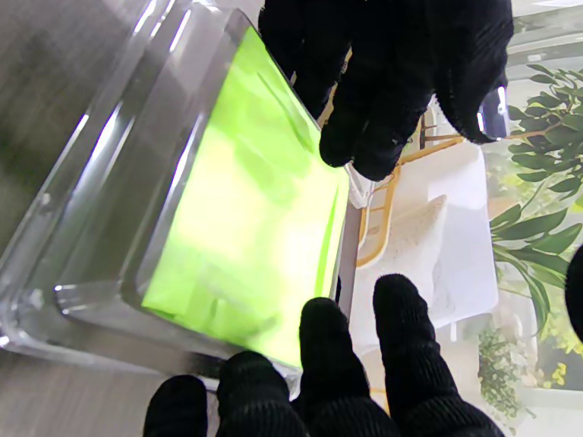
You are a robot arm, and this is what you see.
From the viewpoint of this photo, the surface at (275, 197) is 0.176 m away.
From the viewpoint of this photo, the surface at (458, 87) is 0.116 m away.
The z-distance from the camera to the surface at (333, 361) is 0.122 m.
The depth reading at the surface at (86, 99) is 0.182 m.
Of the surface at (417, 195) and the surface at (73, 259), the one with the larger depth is the surface at (417, 195).
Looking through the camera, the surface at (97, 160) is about 0.126 m away.
